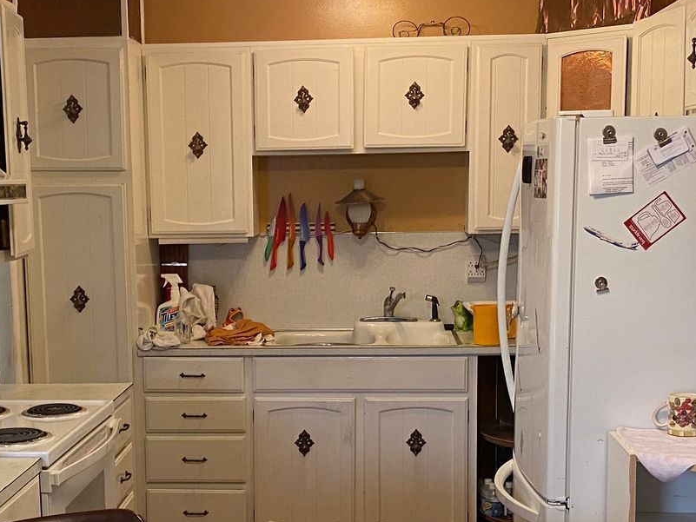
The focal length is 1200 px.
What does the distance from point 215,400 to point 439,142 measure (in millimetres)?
1407

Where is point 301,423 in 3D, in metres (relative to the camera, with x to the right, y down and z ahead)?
(-0.19, 0.67, 4.90)

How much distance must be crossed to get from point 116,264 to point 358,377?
3.53 ft

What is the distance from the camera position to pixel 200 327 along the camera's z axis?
520cm

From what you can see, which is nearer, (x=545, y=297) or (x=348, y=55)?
(x=545, y=297)

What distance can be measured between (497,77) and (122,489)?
233 centimetres

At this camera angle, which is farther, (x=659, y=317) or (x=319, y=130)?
(x=319, y=130)

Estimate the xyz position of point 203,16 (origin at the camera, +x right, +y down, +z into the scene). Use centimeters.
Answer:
(-61, -103, 520)

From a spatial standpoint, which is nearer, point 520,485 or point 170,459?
point 520,485

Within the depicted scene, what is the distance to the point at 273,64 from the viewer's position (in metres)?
5.08

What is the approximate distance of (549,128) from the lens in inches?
123

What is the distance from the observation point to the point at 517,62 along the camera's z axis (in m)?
5.05

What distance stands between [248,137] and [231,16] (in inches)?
21.2

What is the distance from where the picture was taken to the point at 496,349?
4.83 meters

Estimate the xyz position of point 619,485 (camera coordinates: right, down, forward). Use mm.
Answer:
(652, 540, 2897)

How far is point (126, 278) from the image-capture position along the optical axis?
15.8 ft

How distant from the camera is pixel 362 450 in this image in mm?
4896

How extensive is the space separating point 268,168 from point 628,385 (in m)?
2.74

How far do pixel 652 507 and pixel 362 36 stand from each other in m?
2.80

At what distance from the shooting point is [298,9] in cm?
524

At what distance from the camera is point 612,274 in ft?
9.94
